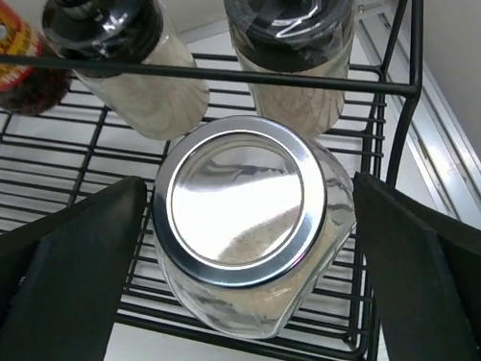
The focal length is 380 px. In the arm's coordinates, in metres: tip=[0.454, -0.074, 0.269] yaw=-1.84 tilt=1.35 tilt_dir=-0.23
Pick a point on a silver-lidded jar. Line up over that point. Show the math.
Silver-lidded jar: pixel (254, 217)
Spot straight below the gripper: (249, 183)
Error right in the picture ≈ 0.002 m
Error up in the picture ≈ -0.014 m
Picture right, in the arm's axes = (cos(yaw), sin(yaw)) = (cos(-1.84), sin(-1.84)) = (-0.266, -0.964)
Picture up, in the arm's axes = (-sin(yaw), cos(yaw)) = (0.964, -0.266)
Move = error right × picture right + error up × picture up = 0.002 × (-0.266, -0.964) + (-0.014) × (0.964, -0.266) = (-0.014, 0.002) m
Target = tip + move = (0.454, -0.074) + (-0.014, 0.002) = (0.440, -0.072) m
Distance to move = √((-0.014)² + 0.002²) = 0.014 m
Lined up before the move (within 0.02 m)? 0.014 < 0.02, so yes
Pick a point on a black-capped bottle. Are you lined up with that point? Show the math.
Black-capped bottle: pixel (103, 15)
Spot straight below the gripper: (249, 183)
Error right in the picture ≈ -0.068 m
Error up in the picture ≈ 0.081 m
Picture right, in the arm's axes = (cos(yaw), sin(yaw)) = (cos(-1.84), sin(-1.84)) = (-0.266, -0.964)
Picture up, in the arm's axes = (-sin(yaw), cos(yaw)) = (0.964, -0.266)
Move = error right × picture right + error up × picture up = -0.068 × (-0.266, -0.964) + 0.081 × (0.964, -0.266) = (0.096, 0.044) m
Target = tip + move = (0.454, -0.074) + (0.096, 0.044) = (0.550, -0.030) m
Distance to move = √(0.096² + 0.044²) = 0.106 m
Lined up (within 0.02 m)? 0.106 ≥ 0.02, so no
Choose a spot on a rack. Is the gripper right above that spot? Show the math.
Rack: pixel (35, 168)
Spot straight below the gripper: (249, 183)
Error right in the picture ≈ -0.301 m
Error up in the picture ≈ 0.116 m
Picture right, in the arm's axes = (cos(yaw), sin(yaw)) = (cos(-1.84), sin(-1.84)) = (-0.266, -0.964)
Picture up, in the arm's axes = (-sin(yaw), cos(yaw)) = (0.964, -0.266)
Move = error right × picture right + error up × picture up = -0.301 × (-0.266, -0.964) + 0.116 × (0.964, -0.266) = (0.192, 0.259) m
Target = tip + move = (0.454, -0.074) + (0.192, 0.259) = (0.646, 0.185) m
Distance to move = √(0.192² + 0.259²) = 0.322 m
Lined up (within 0.02 m)? 0.322 ≥ 0.02, so no
